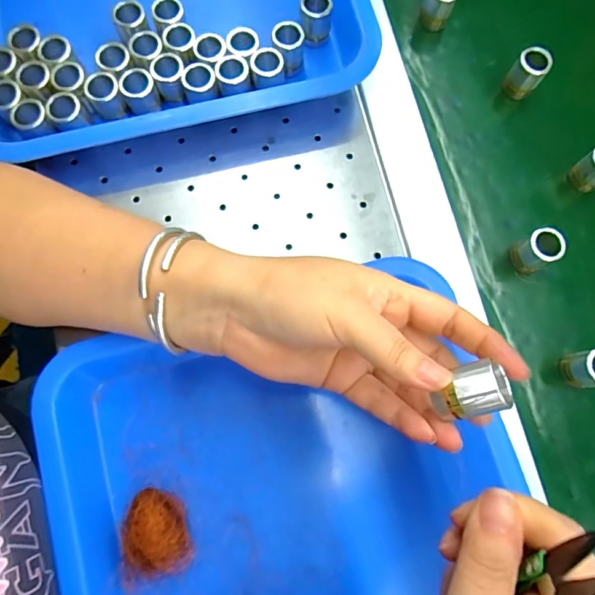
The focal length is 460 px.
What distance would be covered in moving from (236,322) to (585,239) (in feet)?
0.88

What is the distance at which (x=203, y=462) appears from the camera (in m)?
0.28

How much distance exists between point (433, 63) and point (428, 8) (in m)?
0.04

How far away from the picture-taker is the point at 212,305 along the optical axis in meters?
0.22

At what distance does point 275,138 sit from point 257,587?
302 mm

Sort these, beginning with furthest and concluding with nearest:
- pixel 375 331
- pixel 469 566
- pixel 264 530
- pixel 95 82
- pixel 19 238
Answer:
pixel 95 82 > pixel 264 530 > pixel 19 238 > pixel 375 331 > pixel 469 566

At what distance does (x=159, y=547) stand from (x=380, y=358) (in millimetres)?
166

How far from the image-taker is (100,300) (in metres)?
0.24

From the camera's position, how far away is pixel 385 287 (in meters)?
0.22

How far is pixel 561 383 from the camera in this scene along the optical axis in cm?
31.3

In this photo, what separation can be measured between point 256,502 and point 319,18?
0.33 metres

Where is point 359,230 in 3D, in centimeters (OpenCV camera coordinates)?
(4.4, -4.7, 32.3)

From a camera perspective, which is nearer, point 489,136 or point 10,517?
point 10,517

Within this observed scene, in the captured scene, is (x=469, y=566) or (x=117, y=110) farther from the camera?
(x=117, y=110)

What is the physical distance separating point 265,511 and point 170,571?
0.06 m

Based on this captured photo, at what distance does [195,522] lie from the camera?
0.27m

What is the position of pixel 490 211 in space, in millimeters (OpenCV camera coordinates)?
(143, -64, 339)

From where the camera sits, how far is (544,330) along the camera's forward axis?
1.043ft

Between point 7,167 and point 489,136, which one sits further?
point 489,136

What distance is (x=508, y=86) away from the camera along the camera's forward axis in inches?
13.77

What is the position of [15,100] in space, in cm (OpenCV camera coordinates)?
(-19.2, -13.4, 31.0)

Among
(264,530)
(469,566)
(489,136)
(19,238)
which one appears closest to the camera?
(469,566)

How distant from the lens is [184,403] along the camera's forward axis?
0.29 m
